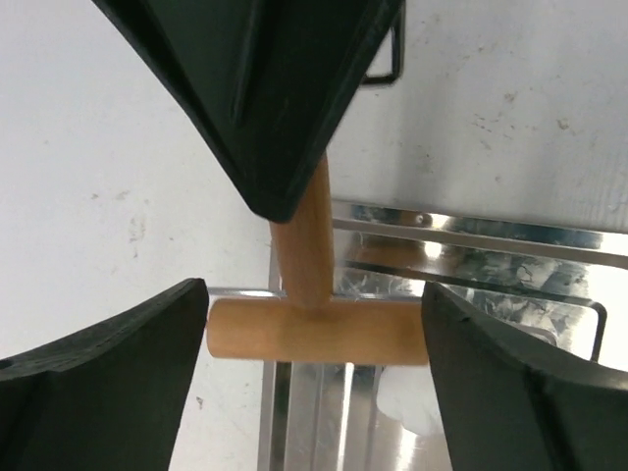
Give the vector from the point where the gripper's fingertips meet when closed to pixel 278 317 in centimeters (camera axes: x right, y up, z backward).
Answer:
(-1.5, -1.7, -3.8)

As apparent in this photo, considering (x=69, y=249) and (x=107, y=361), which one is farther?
(x=69, y=249)

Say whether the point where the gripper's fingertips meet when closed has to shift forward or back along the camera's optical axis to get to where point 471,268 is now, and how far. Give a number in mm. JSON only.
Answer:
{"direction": "forward", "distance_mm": 120}

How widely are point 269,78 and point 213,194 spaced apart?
259 millimetres

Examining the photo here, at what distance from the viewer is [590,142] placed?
9.32 inches

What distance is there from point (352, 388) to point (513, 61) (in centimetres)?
24.2

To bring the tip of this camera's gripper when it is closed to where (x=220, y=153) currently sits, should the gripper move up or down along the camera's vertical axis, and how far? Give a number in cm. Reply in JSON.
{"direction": "up", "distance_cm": 4.0}

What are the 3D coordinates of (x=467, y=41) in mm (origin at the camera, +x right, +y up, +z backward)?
(94, 118, -256)

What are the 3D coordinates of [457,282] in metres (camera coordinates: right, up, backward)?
(0.094, -0.030, -0.274)

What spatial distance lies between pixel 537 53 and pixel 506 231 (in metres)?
0.10

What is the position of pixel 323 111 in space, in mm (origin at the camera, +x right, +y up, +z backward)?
(2, 27, -93)

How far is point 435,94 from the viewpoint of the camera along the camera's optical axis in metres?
0.27

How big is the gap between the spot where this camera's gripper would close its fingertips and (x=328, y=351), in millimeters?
42

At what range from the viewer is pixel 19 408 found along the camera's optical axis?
0.06 meters

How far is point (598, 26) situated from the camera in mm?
229

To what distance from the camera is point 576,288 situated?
0.25 metres

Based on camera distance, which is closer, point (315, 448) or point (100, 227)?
point (315, 448)

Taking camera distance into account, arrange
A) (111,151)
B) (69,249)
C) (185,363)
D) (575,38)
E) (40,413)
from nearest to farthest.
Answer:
(40,413)
(185,363)
(575,38)
(111,151)
(69,249)

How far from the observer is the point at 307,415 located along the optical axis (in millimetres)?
329

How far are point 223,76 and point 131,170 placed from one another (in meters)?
0.31

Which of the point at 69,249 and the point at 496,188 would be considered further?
the point at 69,249

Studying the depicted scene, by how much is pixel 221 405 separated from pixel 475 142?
0.29m

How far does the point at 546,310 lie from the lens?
0.836 feet

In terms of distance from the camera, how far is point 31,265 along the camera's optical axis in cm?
43.4

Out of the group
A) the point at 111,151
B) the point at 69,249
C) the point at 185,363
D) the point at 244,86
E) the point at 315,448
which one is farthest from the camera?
the point at 69,249

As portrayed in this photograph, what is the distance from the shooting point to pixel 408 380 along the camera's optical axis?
26.3 cm

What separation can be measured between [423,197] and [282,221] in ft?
0.57
